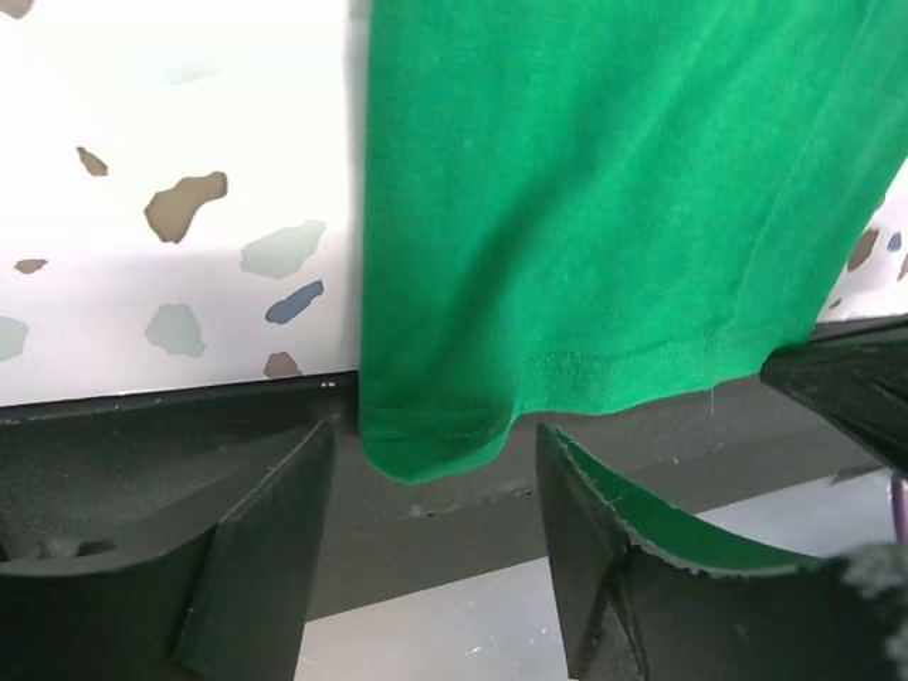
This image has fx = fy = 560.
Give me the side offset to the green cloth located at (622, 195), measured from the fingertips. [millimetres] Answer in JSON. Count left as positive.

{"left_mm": -52}

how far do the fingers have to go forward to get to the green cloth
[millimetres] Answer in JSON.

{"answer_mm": 50}

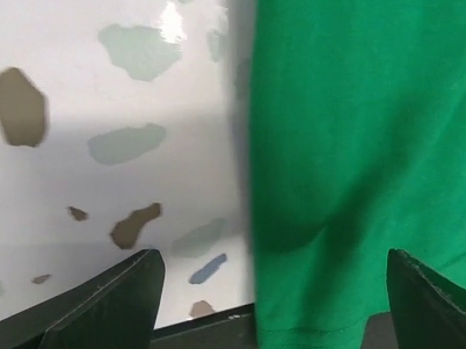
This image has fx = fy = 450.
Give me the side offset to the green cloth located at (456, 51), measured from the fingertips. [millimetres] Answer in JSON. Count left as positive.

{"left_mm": -61}

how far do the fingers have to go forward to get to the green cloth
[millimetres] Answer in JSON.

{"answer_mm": 51}

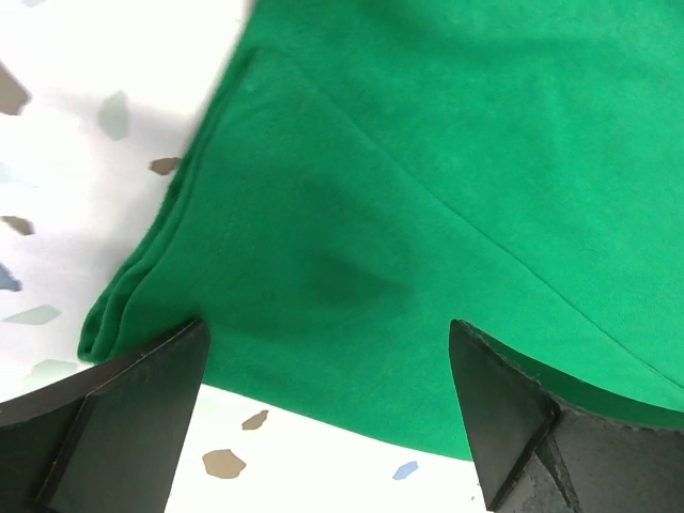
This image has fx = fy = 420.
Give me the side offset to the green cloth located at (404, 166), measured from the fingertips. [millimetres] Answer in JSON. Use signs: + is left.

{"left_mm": -29}

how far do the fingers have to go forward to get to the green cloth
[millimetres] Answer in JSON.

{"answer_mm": 44}

